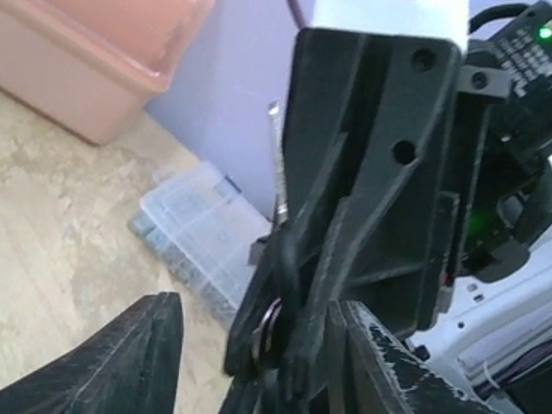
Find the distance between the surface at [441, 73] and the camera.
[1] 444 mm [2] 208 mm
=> [2] 208 mm
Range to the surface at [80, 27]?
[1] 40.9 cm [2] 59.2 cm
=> [2] 59.2 cm
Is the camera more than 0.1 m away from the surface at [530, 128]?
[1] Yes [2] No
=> [1] Yes
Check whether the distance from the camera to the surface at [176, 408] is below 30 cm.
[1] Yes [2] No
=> [2] No
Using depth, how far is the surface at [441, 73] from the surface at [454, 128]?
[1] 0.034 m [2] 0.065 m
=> [1] 0.034 m
